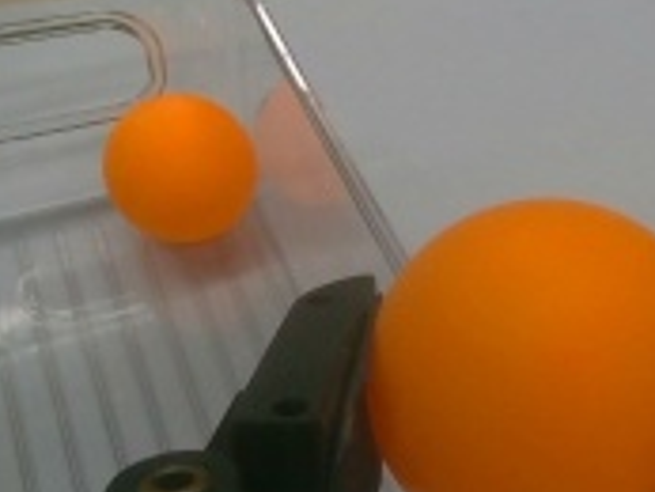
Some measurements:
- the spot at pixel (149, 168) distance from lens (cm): 22.2
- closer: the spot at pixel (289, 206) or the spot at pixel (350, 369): spot at pixel (350, 369)
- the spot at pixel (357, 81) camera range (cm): 30.0
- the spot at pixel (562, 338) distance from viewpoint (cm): 6.5
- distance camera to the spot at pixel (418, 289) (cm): 7.6
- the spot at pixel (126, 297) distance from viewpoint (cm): 23.8
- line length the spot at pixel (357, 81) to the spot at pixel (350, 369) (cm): 23.0
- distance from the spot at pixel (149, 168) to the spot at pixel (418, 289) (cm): 15.7
